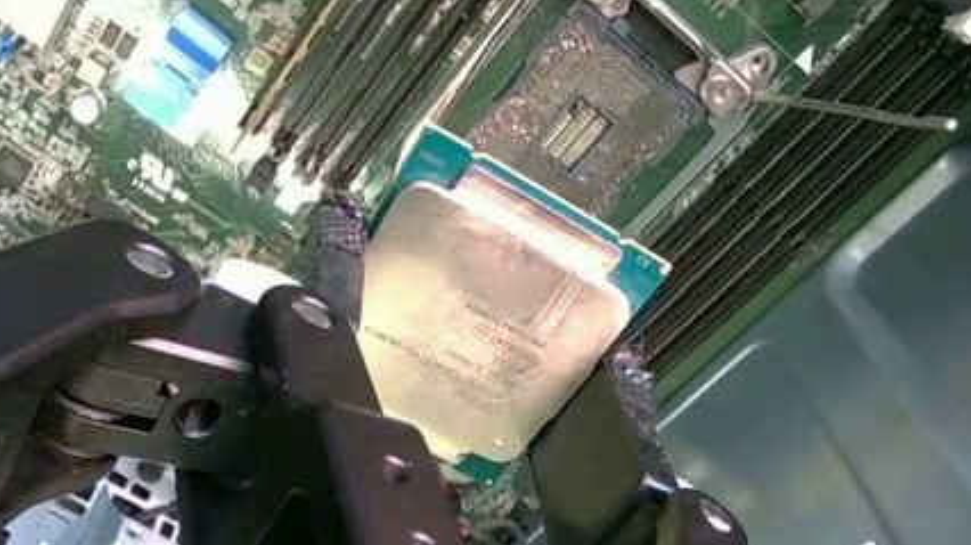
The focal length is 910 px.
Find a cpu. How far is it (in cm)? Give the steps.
Position in the image: (493, 320)
Opposite edges: (365, 246), (584, 378)
Apparent size = √((584 − 365)² + (378 − 246)²) = 256 px
True size ≈ 4.2 cm
Depth = focal length × true size ÷ apparent size = 910 × 4.2 ÷ 256 = 14.9 cm
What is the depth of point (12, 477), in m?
0.096
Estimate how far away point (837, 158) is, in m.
0.264
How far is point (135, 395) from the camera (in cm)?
10.1
